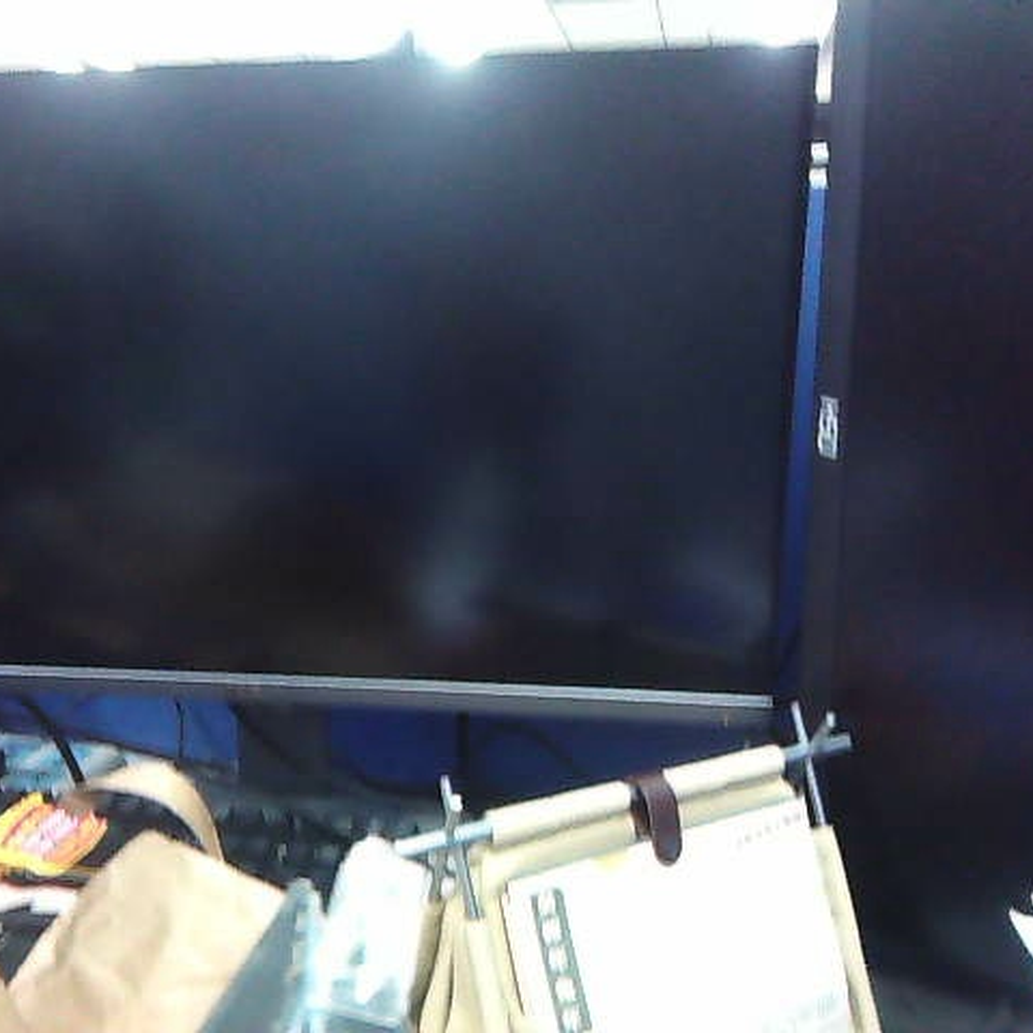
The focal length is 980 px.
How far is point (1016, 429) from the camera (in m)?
0.440
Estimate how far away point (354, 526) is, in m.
0.572
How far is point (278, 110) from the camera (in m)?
0.532
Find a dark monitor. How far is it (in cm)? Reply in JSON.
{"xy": [364, 381], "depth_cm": 55.5}
